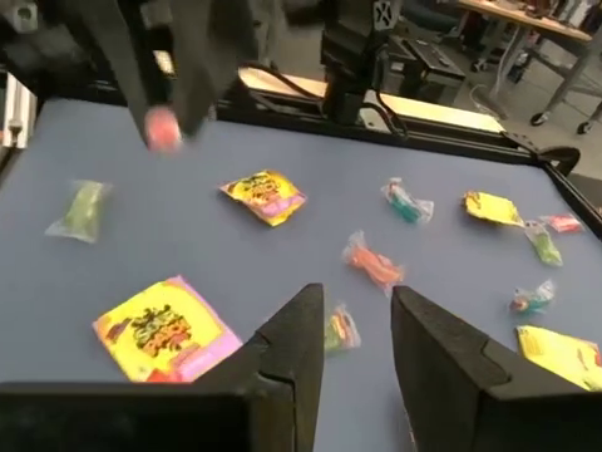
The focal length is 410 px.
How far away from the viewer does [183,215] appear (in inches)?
15.29

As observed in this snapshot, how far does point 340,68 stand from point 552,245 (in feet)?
1.157

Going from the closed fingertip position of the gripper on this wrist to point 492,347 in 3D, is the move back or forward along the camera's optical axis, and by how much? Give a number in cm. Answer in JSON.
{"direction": "back", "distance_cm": 3.9}

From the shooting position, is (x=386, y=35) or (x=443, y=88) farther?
(x=443, y=88)

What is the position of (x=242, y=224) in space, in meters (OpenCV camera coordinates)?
(-0.056, -0.002, 0.399)

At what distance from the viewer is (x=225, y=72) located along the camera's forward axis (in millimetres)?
214

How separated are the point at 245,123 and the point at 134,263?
0.265 m

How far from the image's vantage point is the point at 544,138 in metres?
3.208

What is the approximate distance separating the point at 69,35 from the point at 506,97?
4149 mm

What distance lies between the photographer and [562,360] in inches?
14.14

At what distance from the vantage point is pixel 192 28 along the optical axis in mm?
185

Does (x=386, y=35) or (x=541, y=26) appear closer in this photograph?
(x=386, y=35)

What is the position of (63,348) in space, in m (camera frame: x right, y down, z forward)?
(-0.156, 0.080, 0.274)

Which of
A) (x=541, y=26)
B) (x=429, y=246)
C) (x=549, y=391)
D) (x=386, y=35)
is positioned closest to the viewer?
(x=549, y=391)

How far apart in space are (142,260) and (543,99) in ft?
14.971

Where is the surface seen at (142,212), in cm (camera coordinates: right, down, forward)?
(-14.4, -1.2, 37.8)

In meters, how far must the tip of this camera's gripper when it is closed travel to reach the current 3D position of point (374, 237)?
0.331

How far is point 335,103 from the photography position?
22.16 inches

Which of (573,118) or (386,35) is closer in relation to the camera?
(386,35)

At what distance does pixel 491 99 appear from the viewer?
3525 millimetres

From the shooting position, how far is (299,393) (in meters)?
0.062

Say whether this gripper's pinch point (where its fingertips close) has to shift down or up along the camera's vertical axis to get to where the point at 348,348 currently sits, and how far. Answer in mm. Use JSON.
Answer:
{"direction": "down", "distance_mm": 79}

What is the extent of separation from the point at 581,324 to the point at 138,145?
51.1 cm

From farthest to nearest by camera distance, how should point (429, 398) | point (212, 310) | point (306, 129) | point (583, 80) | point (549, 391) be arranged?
point (583, 80) → point (306, 129) → point (212, 310) → point (429, 398) → point (549, 391)

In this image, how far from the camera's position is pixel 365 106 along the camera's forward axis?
585 mm

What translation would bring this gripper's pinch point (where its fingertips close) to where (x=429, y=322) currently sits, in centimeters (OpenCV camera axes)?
(1.0, 0.0, -2.8)

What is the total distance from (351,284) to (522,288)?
203mm
